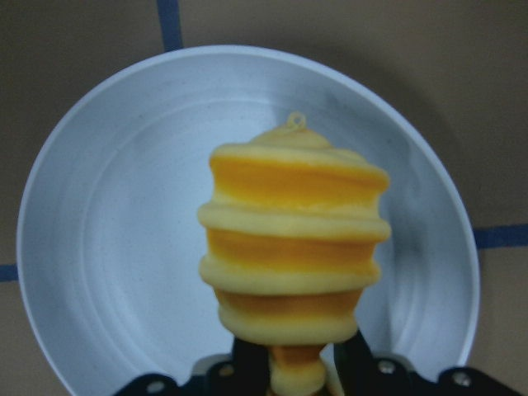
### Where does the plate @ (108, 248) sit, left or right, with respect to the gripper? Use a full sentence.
Relative to the end effector, the plate @ (108, 248) falls on the left.

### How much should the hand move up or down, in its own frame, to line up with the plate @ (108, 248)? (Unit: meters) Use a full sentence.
In the gripper frame, the vertical correction needed to align with the plate @ (108, 248) is 0.028 m up.

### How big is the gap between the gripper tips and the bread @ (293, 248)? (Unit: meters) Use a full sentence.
The bread @ (293, 248) sits 0.068 m from the gripper's fingertips.

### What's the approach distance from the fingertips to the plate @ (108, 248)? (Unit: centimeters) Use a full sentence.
For the fingertips to be even with the plate @ (108, 248), the arm must advance 3.8 cm.

